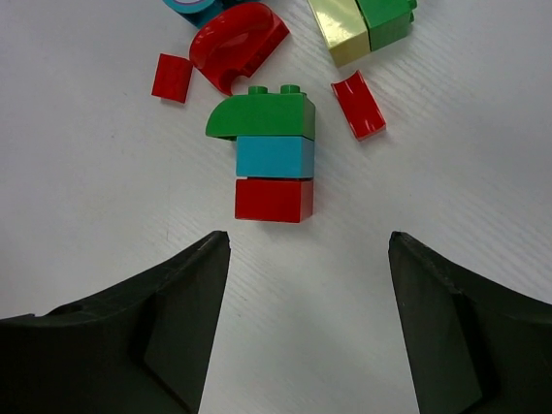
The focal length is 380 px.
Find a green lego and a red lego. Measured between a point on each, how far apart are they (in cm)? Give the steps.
Green lego: at (386, 6), depth ≈ 16.2 cm
Red lego: at (173, 74), depth ≈ 20.7 cm
Offset in the image plane ≈ 10.8 cm
Depth offset = 20.7 - 16.2 = 4.5 cm
Total distance = √(offset in the image plane² + depth offset²) = √(10.8² + 4.5²) = 11.7 cm
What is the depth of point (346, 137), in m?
0.199
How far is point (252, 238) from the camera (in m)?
0.211
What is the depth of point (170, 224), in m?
0.220
